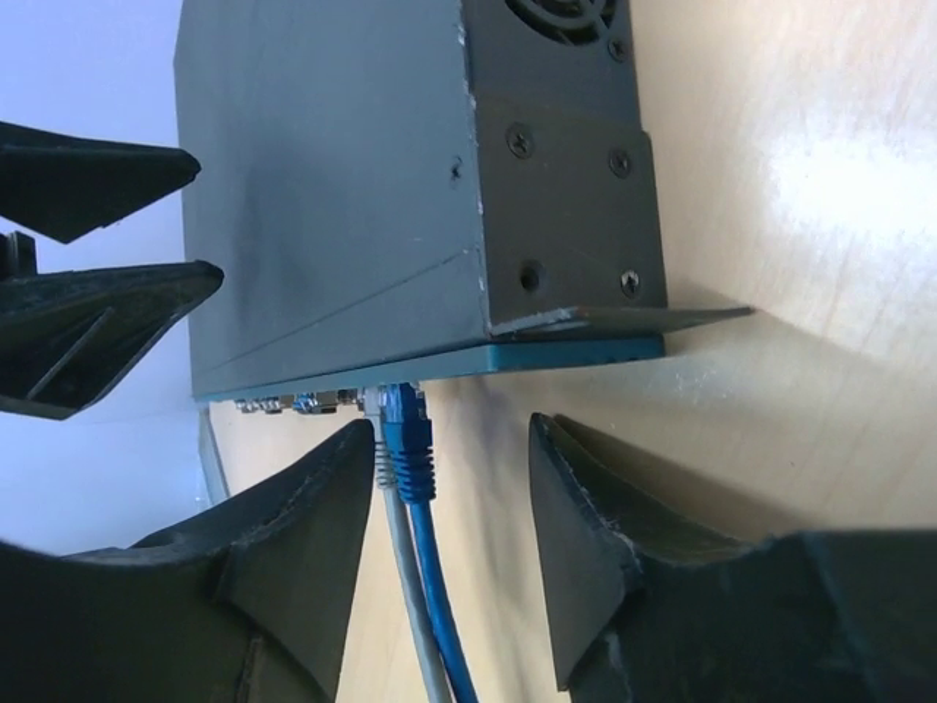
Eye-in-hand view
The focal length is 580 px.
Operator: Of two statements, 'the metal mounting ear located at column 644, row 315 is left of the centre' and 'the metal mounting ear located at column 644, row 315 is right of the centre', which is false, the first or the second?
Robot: the first
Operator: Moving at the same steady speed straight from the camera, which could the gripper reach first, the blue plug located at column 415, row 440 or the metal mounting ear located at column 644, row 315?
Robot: the metal mounting ear
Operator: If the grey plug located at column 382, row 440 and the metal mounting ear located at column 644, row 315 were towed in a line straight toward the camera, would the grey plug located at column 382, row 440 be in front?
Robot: no
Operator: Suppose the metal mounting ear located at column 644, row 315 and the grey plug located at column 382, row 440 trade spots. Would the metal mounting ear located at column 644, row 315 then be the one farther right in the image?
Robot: no
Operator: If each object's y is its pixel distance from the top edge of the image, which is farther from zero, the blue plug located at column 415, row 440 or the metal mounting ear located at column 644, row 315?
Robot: the blue plug
